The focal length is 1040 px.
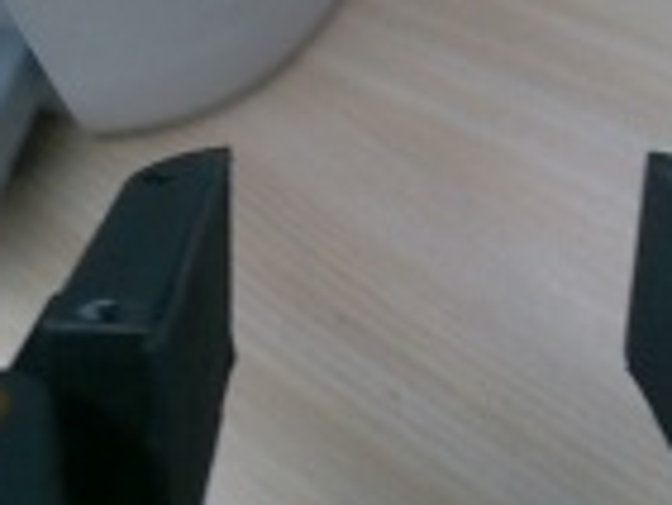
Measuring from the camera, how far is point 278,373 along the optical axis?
0.176 m

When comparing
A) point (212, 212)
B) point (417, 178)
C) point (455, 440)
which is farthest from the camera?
point (417, 178)

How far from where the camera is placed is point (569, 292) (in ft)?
0.578

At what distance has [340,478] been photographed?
16.7cm

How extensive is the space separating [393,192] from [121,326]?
0.120 m

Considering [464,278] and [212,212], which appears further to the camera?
[464,278]

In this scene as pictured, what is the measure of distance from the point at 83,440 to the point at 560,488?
0.104m

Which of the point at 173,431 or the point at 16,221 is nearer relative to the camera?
the point at 173,431

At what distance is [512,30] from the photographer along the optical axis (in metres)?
0.202

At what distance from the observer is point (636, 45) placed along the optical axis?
7.76 inches

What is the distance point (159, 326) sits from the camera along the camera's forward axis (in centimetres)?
7.4

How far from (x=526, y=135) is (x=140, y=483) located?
131 millimetres

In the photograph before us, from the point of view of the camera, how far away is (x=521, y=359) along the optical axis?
17.2cm

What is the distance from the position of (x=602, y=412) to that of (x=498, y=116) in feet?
0.192

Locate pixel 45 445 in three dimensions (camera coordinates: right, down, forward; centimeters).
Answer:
(-1.8, 1.2, 6.6)

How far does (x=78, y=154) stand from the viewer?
201 mm

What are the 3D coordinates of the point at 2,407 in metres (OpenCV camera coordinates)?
(-0.022, 0.010, 0.070)

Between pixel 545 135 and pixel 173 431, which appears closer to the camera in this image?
pixel 173 431

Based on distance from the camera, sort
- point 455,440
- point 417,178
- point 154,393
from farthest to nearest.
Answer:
point 417,178
point 455,440
point 154,393

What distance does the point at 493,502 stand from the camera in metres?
0.163

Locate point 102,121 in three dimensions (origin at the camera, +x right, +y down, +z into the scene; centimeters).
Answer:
(-4.4, -2.5, 19.4)
